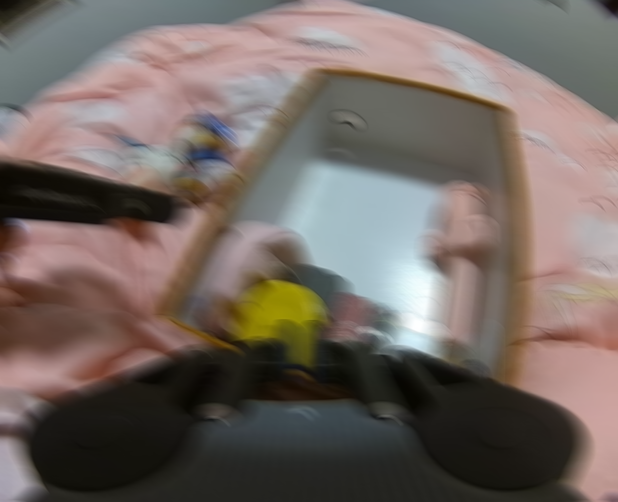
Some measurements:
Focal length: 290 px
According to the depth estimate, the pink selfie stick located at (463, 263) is 24.6 centimeters from the camera.
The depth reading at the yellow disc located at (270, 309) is 15.6 centimeters.
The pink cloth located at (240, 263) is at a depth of 17.4 centimeters.
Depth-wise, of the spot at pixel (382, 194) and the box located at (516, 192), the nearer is the box located at (516, 192).
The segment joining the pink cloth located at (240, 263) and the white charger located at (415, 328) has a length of 11.5 centimeters.
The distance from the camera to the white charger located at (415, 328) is 16.3 centimeters.
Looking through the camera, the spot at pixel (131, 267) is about 27.6 centimeters away.
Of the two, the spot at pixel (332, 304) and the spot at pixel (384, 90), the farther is the spot at pixel (384, 90).
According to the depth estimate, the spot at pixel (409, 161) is 33.7 centimeters from the camera.
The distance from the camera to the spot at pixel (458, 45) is 56.7 centimeters.
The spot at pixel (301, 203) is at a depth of 33.3 centimeters.
